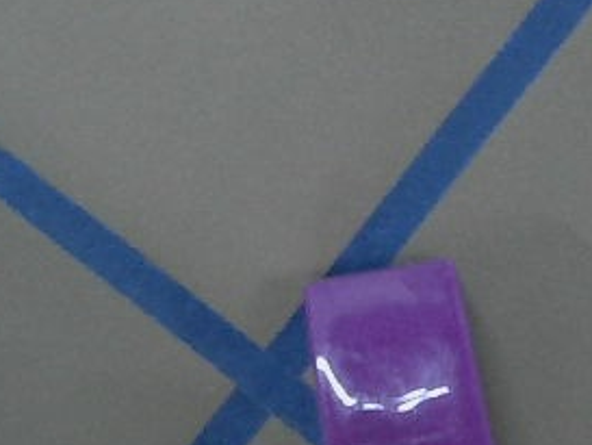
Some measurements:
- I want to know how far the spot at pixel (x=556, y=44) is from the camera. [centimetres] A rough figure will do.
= 21
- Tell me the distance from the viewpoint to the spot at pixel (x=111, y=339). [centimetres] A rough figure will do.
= 22
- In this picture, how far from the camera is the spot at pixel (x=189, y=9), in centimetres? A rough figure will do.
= 22
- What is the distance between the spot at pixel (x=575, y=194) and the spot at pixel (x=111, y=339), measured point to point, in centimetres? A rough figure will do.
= 11
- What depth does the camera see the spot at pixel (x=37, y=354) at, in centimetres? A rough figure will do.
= 23
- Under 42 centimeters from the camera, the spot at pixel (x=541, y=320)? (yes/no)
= Yes.
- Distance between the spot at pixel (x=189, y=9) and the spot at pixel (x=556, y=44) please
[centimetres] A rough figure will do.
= 8
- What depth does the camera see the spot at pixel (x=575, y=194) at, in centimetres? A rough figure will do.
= 21
